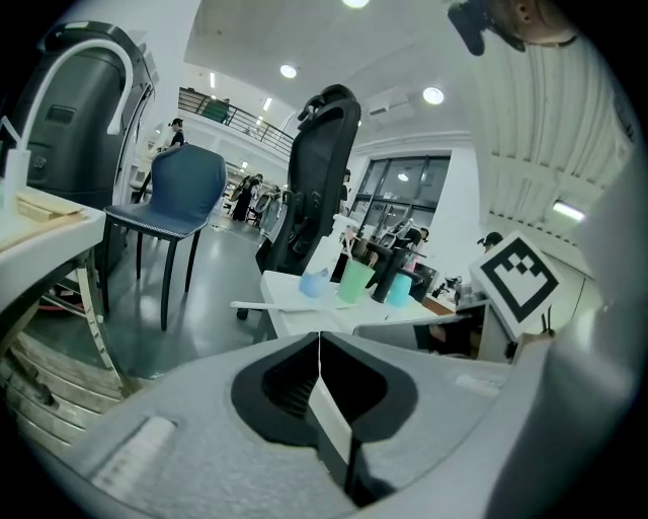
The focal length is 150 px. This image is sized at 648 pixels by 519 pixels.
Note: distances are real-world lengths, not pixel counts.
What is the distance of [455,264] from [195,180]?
4.297m

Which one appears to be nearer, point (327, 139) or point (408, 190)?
point (327, 139)

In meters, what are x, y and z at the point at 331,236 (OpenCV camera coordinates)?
(0.020, -0.042, 0.294)

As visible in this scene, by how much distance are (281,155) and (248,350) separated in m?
5.681

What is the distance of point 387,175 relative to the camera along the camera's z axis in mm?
4689

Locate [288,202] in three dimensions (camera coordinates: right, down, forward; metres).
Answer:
(-0.123, -0.208, 0.540)

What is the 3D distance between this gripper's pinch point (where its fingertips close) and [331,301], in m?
0.215

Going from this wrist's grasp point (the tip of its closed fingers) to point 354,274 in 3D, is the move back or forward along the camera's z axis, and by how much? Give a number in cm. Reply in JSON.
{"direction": "forward", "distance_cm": 23.5}

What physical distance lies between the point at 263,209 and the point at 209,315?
295.3cm

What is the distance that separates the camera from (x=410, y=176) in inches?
158.83

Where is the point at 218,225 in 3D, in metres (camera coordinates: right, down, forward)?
(-1.828, -0.582, 2.391)

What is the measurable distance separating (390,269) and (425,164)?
5.165 meters

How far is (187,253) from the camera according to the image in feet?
3.637

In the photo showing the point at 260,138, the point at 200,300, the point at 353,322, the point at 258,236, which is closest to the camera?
the point at 353,322

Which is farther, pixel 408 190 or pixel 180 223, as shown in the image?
pixel 408 190

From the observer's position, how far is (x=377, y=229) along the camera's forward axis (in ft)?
15.796

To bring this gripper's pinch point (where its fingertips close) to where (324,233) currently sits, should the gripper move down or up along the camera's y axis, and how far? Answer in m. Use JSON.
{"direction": "up", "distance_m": 0.131}

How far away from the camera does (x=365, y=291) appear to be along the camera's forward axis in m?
0.500

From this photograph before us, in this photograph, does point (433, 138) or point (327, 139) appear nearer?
point (327, 139)

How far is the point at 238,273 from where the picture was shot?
1.272m

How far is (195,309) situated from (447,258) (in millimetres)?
4254

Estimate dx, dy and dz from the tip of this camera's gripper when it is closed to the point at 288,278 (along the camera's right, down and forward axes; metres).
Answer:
(-0.078, -0.011, 0.209)

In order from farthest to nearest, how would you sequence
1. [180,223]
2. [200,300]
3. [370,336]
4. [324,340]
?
[200,300] → [180,223] → [370,336] → [324,340]

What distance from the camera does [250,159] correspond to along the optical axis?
4.073 metres

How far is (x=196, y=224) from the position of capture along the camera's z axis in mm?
591

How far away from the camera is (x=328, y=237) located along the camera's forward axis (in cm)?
29.3

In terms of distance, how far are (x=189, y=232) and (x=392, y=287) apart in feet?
2.497
